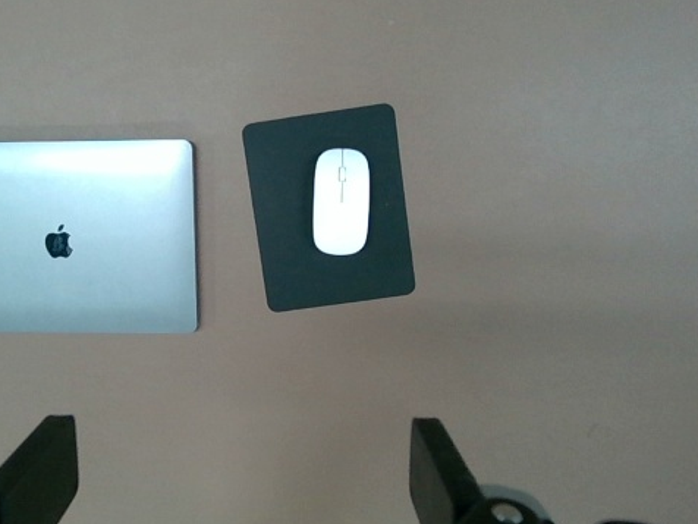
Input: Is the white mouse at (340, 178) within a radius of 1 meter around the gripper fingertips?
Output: yes
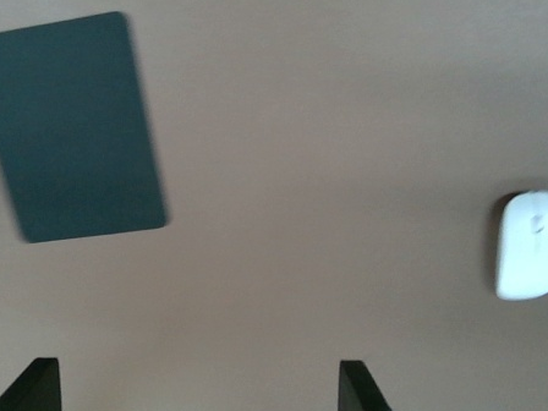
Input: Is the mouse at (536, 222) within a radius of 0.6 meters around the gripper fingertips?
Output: yes
